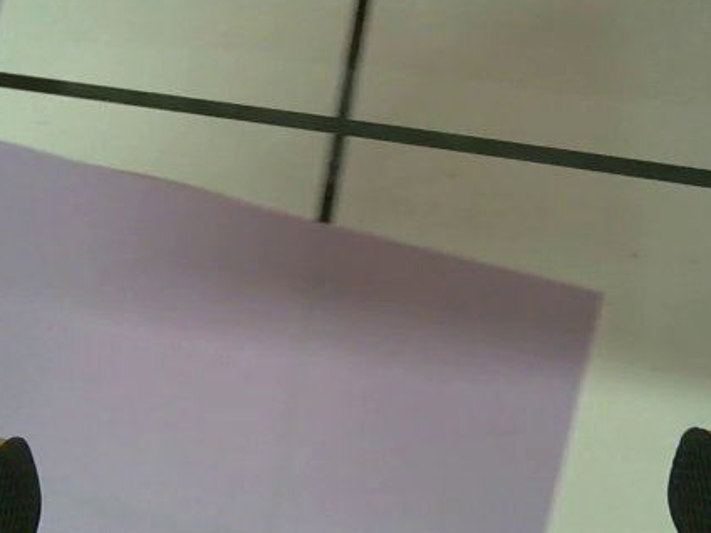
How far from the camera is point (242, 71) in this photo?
16.0 cm

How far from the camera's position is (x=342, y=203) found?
0.512ft

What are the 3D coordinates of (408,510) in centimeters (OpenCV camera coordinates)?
(1.2, 5.5, 15.2)

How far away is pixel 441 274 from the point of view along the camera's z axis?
153 mm

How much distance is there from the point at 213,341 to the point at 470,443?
0.064 metres

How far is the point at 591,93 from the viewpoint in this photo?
15.0 centimetres

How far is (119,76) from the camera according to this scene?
16.4 cm

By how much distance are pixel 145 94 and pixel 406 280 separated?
8.0 centimetres

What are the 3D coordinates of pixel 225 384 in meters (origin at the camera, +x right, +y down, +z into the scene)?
(-0.031, 0.028, 0.158)

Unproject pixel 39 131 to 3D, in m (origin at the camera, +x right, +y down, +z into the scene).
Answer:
(-0.081, -0.035, 0.166)

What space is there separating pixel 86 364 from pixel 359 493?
0.239ft

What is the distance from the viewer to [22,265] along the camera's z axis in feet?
0.542

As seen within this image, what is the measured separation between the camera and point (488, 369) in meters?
0.151

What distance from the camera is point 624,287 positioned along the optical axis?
14.8cm

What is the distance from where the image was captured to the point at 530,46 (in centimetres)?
15.2

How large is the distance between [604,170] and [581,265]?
22 mm

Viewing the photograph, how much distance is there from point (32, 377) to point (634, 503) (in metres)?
0.143

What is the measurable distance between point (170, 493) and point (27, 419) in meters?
0.041
